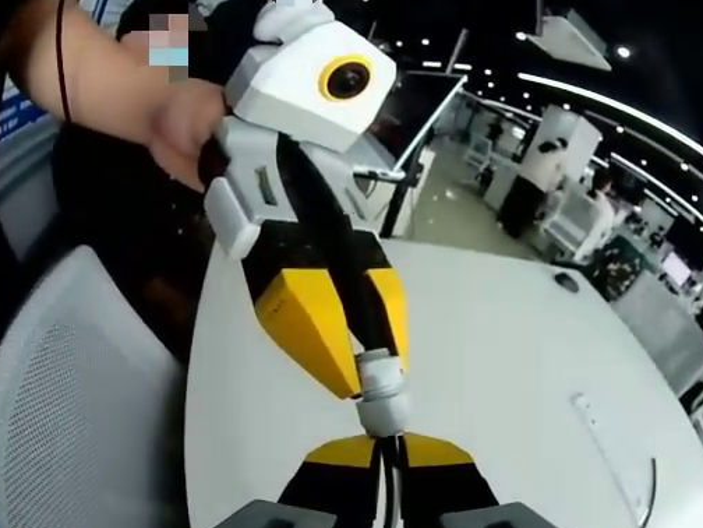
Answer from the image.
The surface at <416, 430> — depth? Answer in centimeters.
29 cm.
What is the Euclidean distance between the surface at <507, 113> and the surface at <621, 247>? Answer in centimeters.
383 cm.
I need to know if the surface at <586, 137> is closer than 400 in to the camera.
Yes.
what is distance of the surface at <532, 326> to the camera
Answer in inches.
20 in.
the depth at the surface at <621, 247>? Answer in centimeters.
176 cm.
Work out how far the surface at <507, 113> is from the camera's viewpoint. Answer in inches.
175 in.
